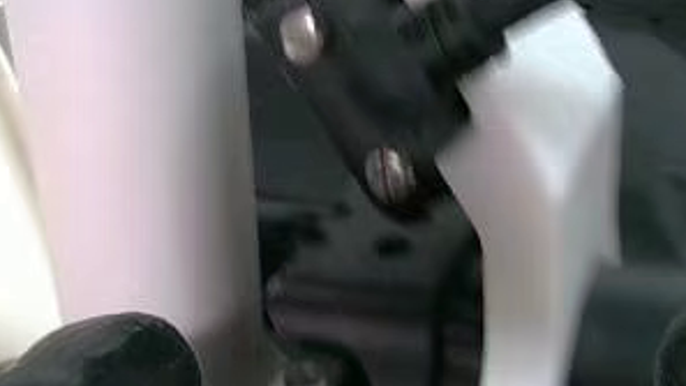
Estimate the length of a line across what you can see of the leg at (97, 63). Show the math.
Actual span ~ 3.1 cm
Opposite edges: (17, 70), (240, 51)
Apparent span = sqrt((240 - 17)**2 + (70 - 51)**2) = 224 px
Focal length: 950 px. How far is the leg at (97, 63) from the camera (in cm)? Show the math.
Depth = focal length * actual span / apparent span = 950 * 3.1 / 224 = 13.1 cm
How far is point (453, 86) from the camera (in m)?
0.11
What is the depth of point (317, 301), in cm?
13.5
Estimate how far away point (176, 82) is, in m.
0.13
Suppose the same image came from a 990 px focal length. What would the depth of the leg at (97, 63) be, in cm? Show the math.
Depth = focal length * actual span / apparent span = 990 * 3.1 / 224 = 13.7 cm
